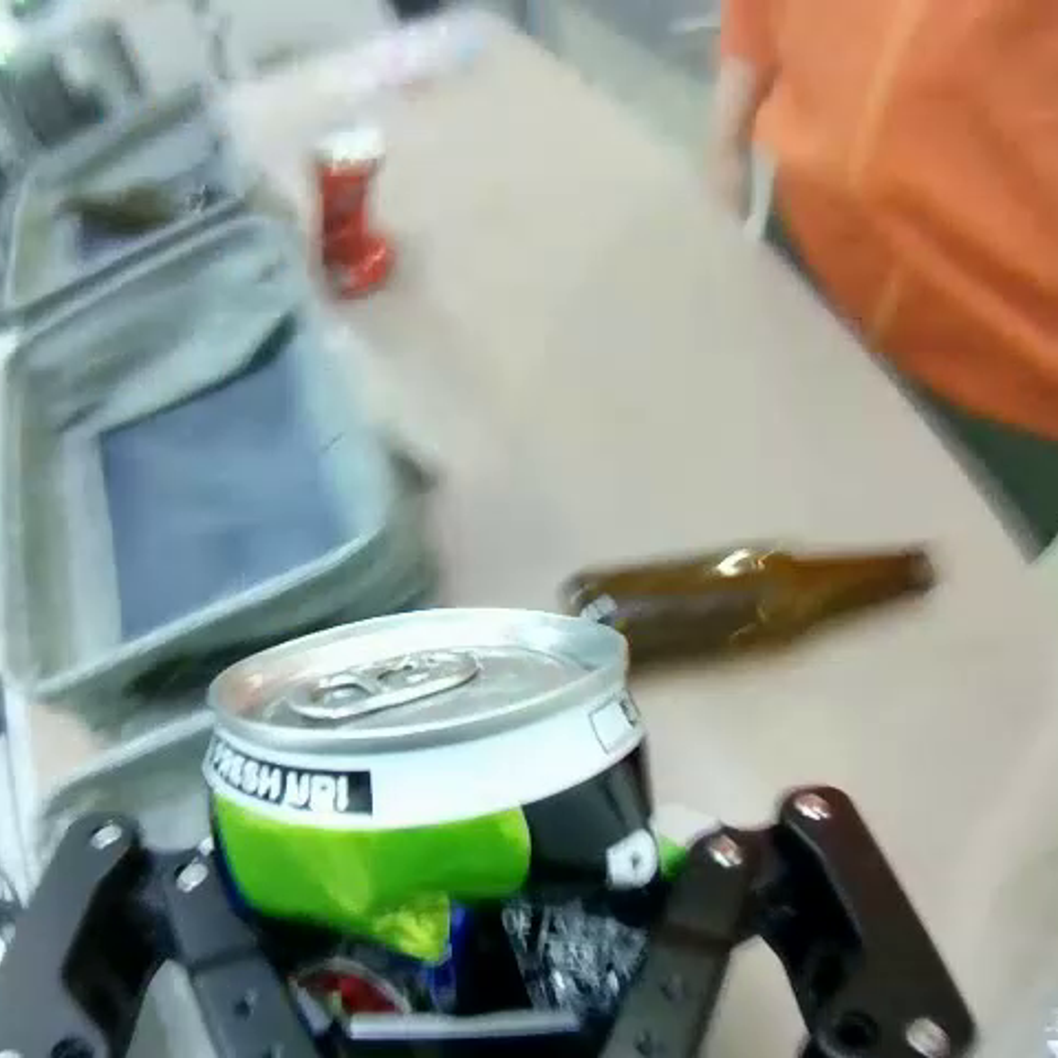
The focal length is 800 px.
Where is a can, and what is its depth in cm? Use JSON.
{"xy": [406, 765], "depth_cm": 9.5}
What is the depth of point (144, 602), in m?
0.473
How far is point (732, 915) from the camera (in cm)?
8.8
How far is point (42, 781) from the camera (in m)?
0.430
